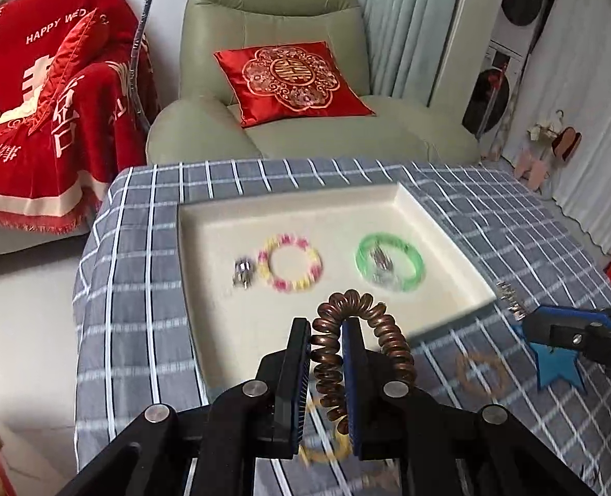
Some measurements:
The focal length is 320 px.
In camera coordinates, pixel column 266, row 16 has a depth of 970 mm.
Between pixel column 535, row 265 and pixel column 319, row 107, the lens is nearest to pixel column 535, row 265.
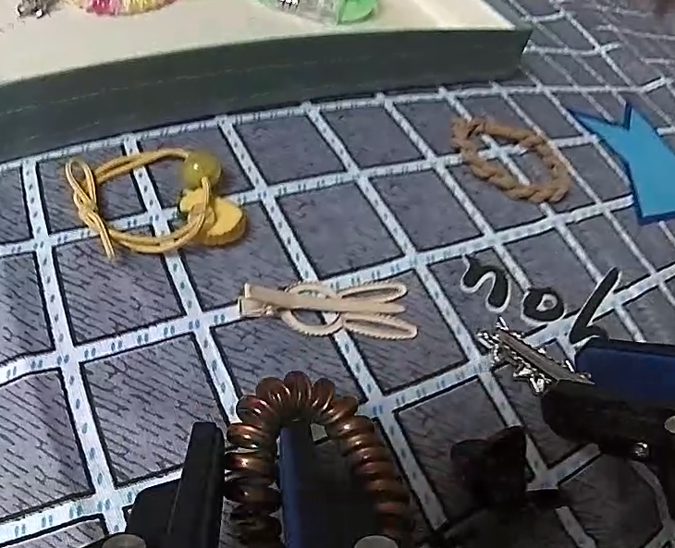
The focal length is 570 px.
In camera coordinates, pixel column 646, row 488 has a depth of 165 mm.
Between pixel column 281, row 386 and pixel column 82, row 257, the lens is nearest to pixel column 281, row 386.
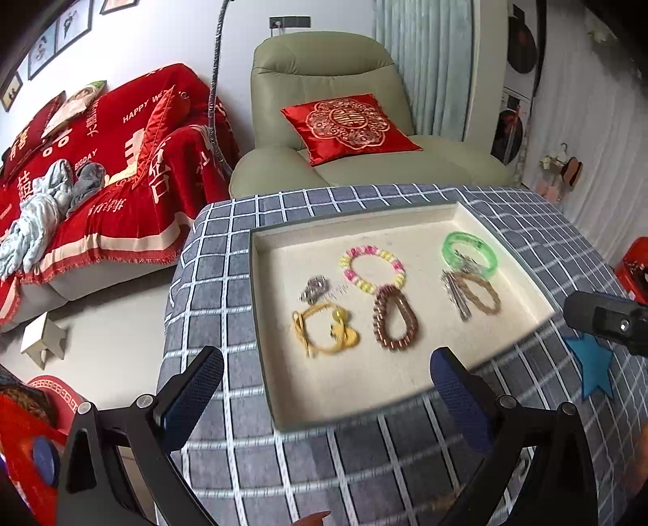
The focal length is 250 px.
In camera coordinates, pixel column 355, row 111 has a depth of 797 mm.
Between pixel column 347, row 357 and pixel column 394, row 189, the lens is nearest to pixel column 347, row 357.
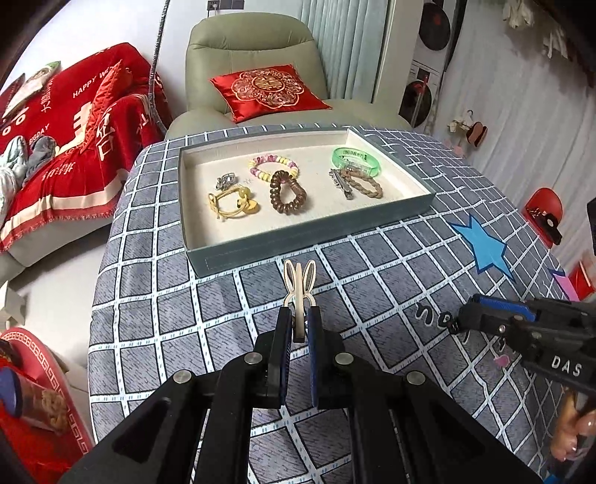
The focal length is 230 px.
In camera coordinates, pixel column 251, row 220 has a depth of 229 mm.
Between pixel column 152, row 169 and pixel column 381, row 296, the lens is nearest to pixel column 381, row 296.
